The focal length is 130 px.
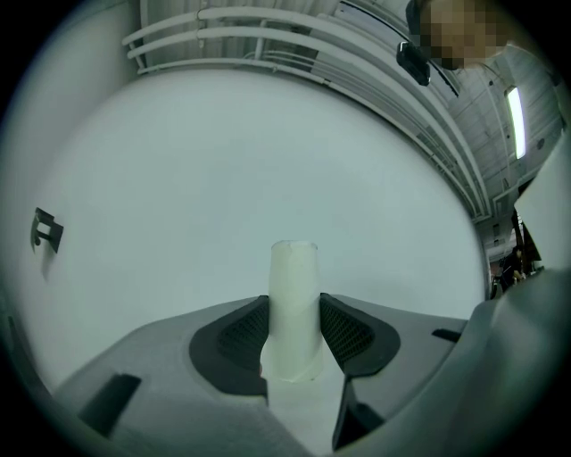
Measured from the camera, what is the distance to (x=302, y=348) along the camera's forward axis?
3.59 inches

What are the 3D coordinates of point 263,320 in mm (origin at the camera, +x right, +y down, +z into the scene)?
(-21, 77, 97)

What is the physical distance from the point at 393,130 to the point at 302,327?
1.612 meters

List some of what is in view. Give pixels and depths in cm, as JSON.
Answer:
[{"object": "old roll", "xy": [294, 303], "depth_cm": 9.9}]

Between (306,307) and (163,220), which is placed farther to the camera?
(163,220)

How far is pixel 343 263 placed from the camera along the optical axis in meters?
0.341

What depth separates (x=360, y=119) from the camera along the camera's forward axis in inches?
30.35

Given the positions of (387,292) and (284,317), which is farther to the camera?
(387,292)

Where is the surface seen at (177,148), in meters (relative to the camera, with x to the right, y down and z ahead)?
(-0.384, -0.274, 0.345)

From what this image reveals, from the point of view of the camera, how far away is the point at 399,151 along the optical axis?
0.773 m

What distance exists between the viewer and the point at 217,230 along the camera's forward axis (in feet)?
0.993

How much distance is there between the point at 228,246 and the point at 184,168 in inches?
11.44

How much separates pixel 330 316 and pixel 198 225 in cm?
33.5

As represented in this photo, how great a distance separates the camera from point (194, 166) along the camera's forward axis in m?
0.341

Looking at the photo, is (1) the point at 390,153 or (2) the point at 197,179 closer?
(2) the point at 197,179

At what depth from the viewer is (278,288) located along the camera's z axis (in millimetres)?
104

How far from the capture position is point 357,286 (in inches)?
12.98

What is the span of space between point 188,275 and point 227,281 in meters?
0.093
